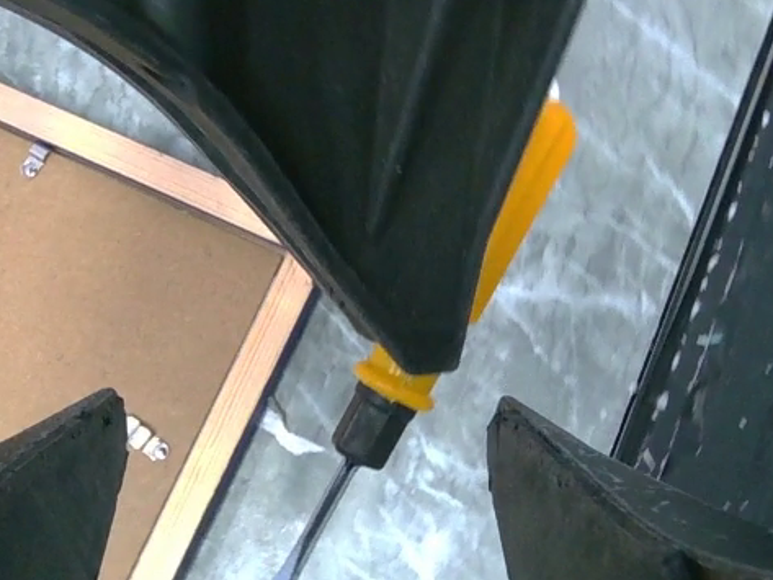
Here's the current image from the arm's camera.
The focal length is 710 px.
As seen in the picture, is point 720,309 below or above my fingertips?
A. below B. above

B

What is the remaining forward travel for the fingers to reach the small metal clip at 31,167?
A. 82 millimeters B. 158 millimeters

B

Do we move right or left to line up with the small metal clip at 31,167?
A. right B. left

B

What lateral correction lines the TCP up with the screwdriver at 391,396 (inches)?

right by 0.7 inches

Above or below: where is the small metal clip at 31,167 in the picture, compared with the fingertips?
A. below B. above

B

